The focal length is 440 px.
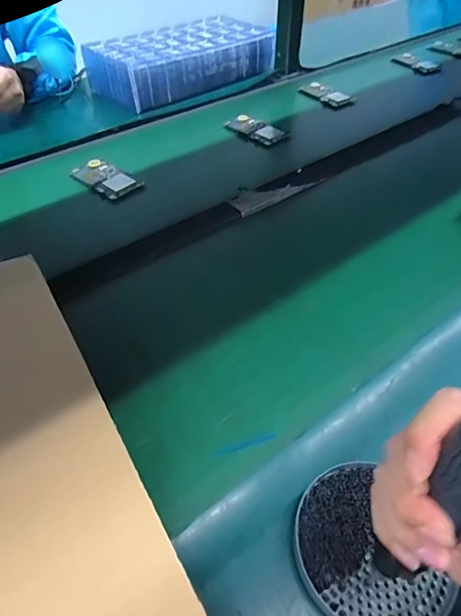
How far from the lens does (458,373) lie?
0.437m

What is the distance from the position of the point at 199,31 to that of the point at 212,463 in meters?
1.005

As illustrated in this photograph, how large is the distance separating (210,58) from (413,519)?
96.2 centimetres

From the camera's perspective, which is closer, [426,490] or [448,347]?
[426,490]

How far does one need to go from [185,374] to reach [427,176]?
597 millimetres

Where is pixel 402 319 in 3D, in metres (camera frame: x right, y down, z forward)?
(0.191, 0.013, 0.483)

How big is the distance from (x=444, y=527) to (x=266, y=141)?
70.8 cm

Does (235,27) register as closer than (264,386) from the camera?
No

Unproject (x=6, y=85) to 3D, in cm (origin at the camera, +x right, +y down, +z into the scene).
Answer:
(-39.9, -39.5, 77.6)

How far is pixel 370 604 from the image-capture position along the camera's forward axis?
0.983ft

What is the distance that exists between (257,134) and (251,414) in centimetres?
57.2

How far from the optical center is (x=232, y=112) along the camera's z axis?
100.5 centimetres

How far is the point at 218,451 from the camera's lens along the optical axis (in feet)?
1.286

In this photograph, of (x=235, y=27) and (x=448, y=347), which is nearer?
(x=448, y=347)

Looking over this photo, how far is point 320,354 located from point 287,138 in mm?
488

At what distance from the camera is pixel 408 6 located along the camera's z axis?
1713 millimetres

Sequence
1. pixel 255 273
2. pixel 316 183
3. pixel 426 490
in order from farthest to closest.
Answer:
pixel 316 183, pixel 255 273, pixel 426 490

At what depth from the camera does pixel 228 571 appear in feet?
1.051

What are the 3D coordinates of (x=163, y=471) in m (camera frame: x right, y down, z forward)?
(-0.057, 0.140, 0.373)

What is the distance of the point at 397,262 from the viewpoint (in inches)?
21.58

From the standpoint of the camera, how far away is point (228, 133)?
0.819 meters

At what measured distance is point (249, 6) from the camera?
7.891 ft

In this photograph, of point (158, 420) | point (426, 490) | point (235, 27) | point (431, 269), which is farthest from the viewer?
point (235, 27)
